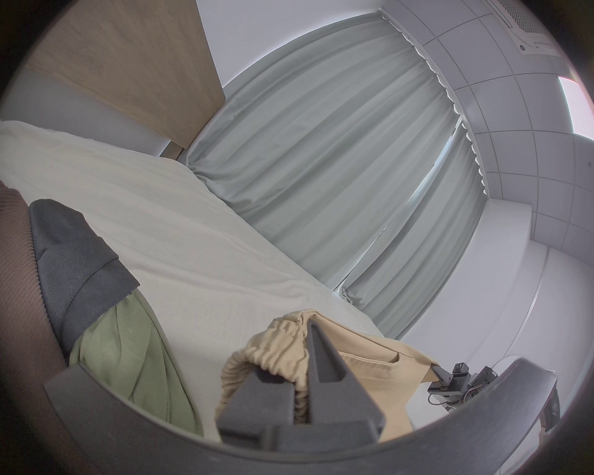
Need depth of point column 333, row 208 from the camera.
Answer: Somewhere near 42.1 inches.
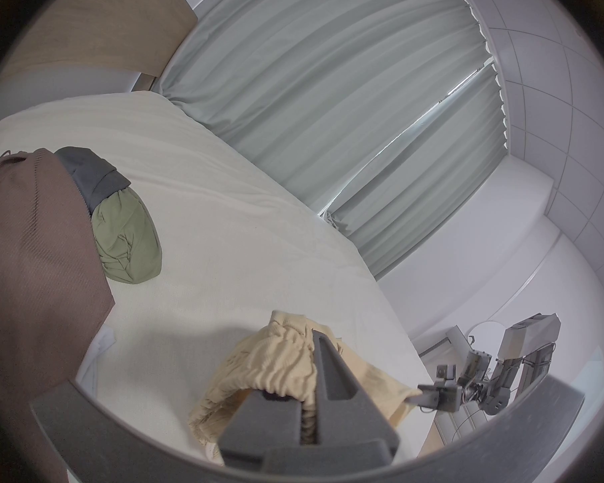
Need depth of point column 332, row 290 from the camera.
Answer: Somewhere near 23.0 inches.
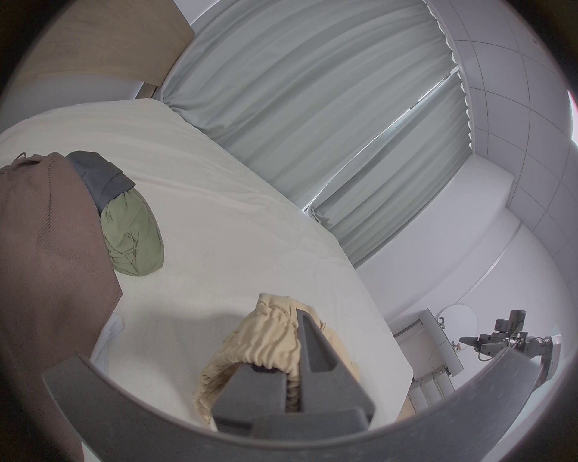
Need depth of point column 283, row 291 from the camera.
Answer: Somewhere near 15.7 inches.
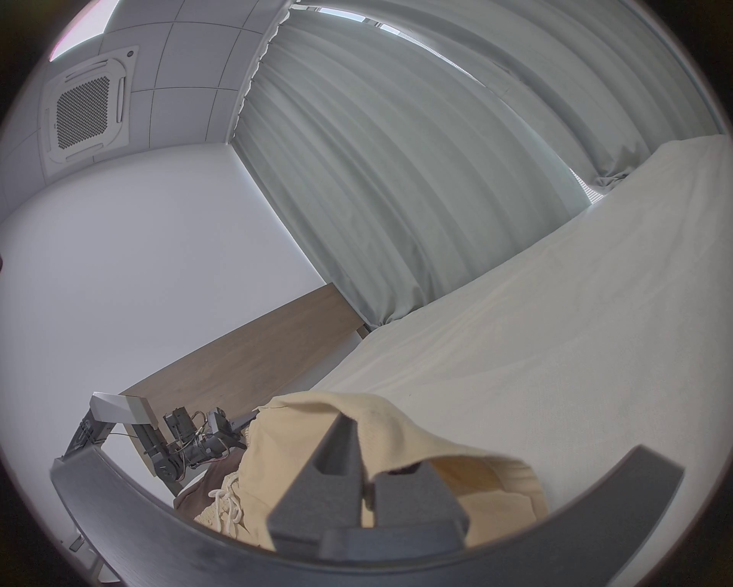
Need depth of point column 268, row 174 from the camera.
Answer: Somewhere near 55.2 inches.
